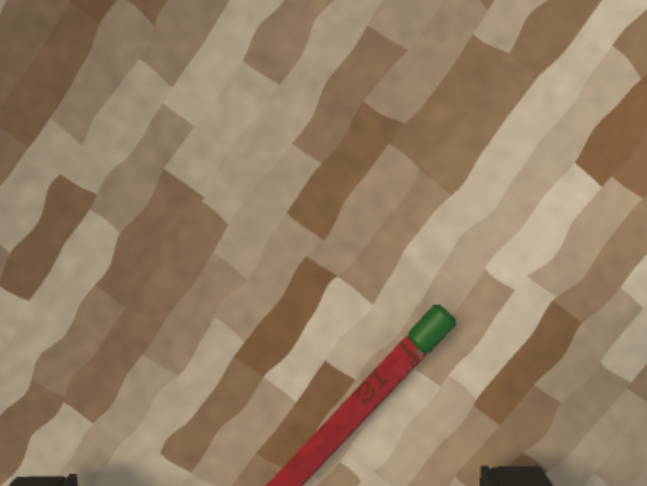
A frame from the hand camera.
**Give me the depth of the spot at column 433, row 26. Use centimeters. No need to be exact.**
The camera is 14 cm from the spot at column 433, row 26.

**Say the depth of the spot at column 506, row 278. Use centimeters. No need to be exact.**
I'd say 15 cm.

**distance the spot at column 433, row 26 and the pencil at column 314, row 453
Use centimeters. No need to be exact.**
~11 cm

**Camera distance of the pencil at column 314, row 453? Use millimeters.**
Somewhere near 151 mm.

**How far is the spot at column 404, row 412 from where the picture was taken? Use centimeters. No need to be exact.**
Around 16 cm.

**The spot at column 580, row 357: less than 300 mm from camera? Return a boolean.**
true

